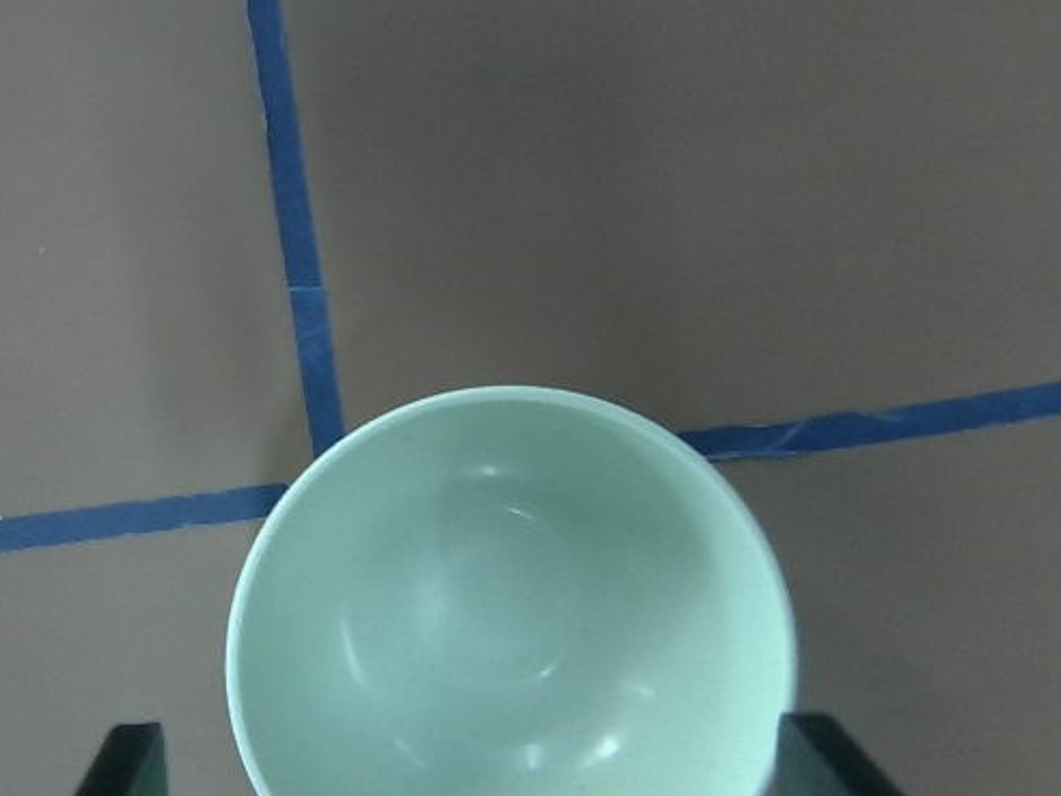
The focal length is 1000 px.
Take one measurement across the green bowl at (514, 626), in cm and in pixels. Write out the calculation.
Actual size ≈ 13.3 cm
Edge pixels: (227, 640), (792, 640)
Size in the image = 792 - 227 = 565 px
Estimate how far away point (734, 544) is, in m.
0.24
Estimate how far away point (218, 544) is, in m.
0.29
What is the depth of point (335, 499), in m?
0.25
